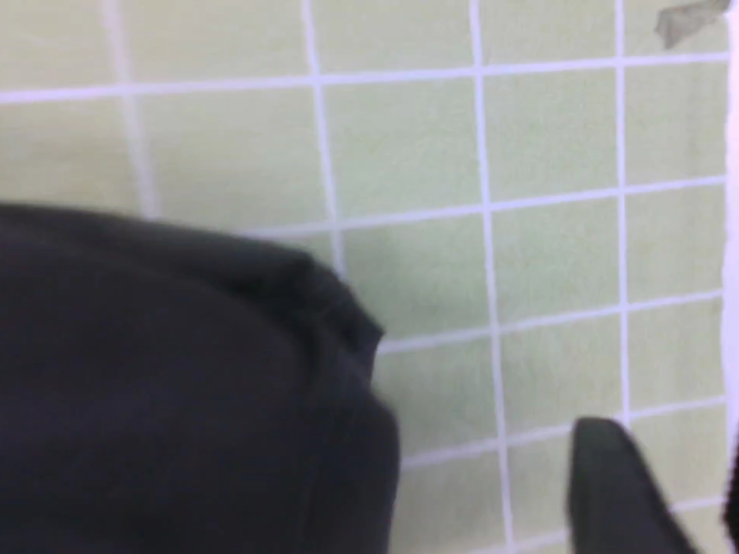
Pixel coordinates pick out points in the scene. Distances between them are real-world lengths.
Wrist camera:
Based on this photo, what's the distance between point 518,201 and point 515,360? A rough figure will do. 0.06 meters
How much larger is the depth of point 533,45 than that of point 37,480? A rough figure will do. 0.03 meters
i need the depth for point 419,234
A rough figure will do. 0.23 meters
